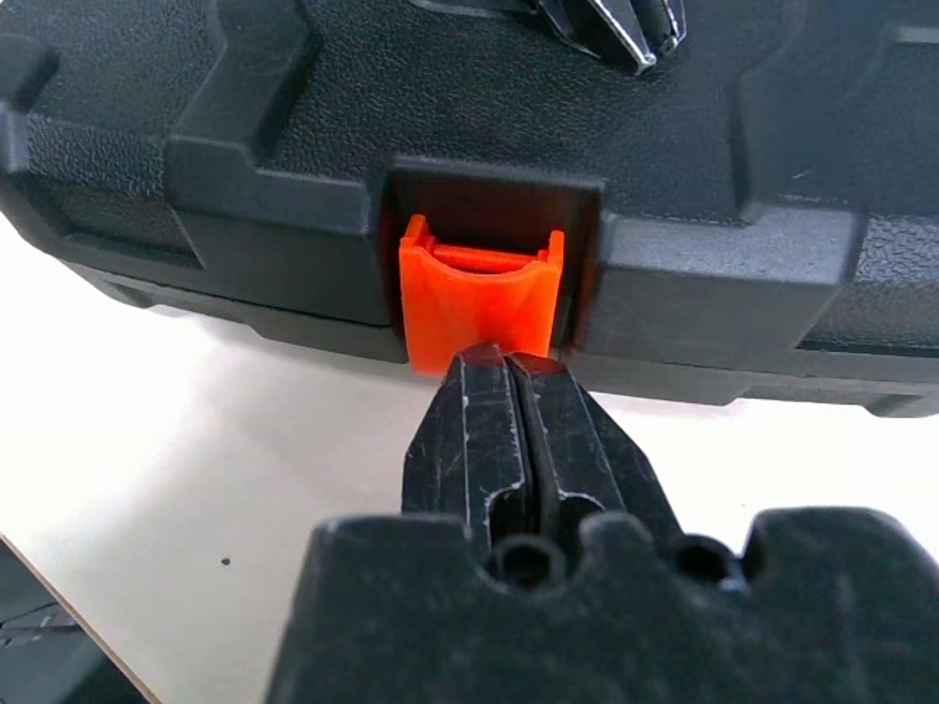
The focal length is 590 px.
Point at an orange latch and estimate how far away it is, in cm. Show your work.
Location: (480, 301)
Edge pixels: (401, 292), (554, 309)
Size in the image = √((554 - 401)² + (309 - 292)²) = 154 px
True size ≈ 2.6 cm
Depth = focal length × true size / size in the image = 590 × 2.6 / 154 = 10.0 cm
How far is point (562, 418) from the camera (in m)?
0.075
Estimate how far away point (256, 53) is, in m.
0.105
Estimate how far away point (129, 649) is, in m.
0.118
